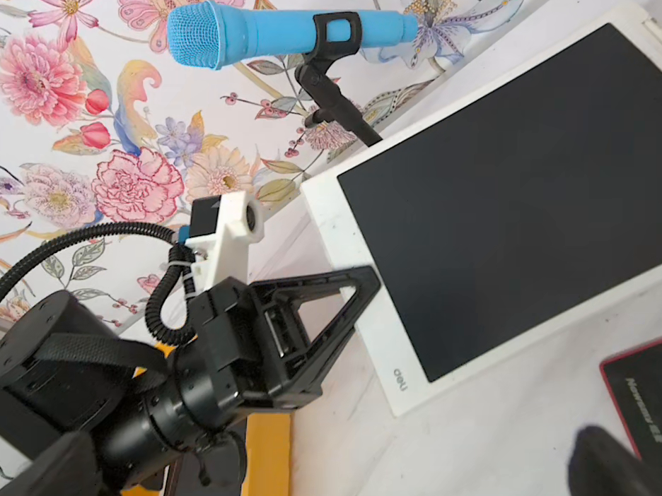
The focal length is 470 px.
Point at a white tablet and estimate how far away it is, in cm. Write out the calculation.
Position in the image: (596, 174)
Endpoints: (500, 78), (611, 304)
Span in pixels = √((611 − 500)² + (304 − 78)²) = 252 px
Real span ≈ 14.6 cm
Depth = focal length × real span ÷ span in pixels = 470 × 14.6 ÷ 252 = 27.2 cm
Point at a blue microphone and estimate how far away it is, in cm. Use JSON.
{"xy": [219, 35], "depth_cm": 35.7}
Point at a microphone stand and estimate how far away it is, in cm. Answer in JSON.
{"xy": [337, 109], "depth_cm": 43.9}
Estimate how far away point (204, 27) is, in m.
0.352
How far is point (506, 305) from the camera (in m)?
0.260
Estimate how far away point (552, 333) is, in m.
0.248
